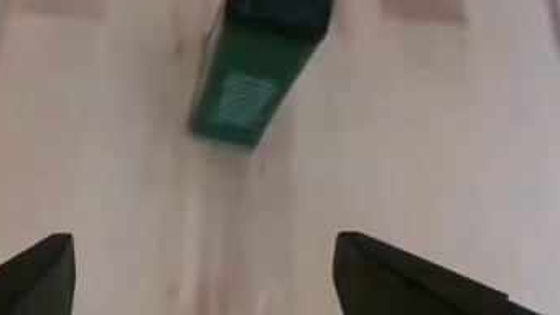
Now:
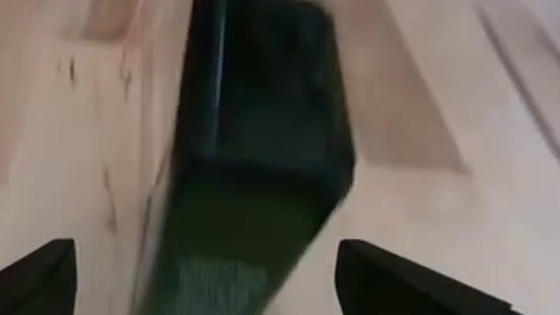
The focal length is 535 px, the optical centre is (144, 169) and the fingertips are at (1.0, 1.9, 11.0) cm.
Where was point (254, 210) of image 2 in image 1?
[269, 48]
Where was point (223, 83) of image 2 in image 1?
out of view
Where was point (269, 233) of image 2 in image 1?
[278, 62]
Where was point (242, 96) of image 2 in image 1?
out of view
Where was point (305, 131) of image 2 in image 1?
[305, 1]
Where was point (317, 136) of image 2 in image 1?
[312, 5]
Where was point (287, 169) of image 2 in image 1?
[290, 26]
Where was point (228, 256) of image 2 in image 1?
[253, 76]
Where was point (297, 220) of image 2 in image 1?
[295, 54]
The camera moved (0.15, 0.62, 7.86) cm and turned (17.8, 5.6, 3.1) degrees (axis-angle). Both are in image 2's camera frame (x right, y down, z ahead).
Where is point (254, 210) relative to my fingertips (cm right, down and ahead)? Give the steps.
Match in image 1: (269, 48)
Lens distortion: small
Corrected for the turn = (269, 48) rotated by (-17.8, -5.6, -3.1) degrees = (210, 212)
Disparity in x = 210 - 254 = -44 px
Pixels from centre = 210 - 144 = 66 px
Depth = (focal length * move right - pixels from centre * move ahead) / disparity = (535 * 0.15 - 66 * 7.86) / (-44) = (80.25 - 518.76) / (-44) = -438.51 / (-44) = 10.0 cm
Right of the camera = (x - centre x) * depth / focal length = (254 - 144) * 10.0 / 535 = 2.1 cm
Down from the camera = (y - centre y) * depth / focal length = (210 - 169) * 10.0 / 535 = 0.8 cm
Offset = (right, down, depth) - fingertips = (2.1, 0.8, 10.0) - (1.0, 1.9, 11.0) = (1.1, -1.1, -1.0) cm
Is that point where the fingertips would close? maybe
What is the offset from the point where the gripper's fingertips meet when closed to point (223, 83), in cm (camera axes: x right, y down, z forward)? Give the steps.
Match in image 1: out of view, so can't triangulate
Depth by eye: about 10.5 cm
Right of the camera = (x - centre x) * depth / focal length = (223 - 144) * 10.5 / 535 = 1.6 cm
Down from the camera = (y - centre y) * depth / focal length = (83 - 169) * 10.5 / 535 = -1.7 cm
Offset = (right, down, depth) - fingertips = (1.6, -1.7, 10.5) - (1.0, 1.9, 11.0) = (0.6, -3.6, -0.5) cm
Is that point where the fingertips would close? no
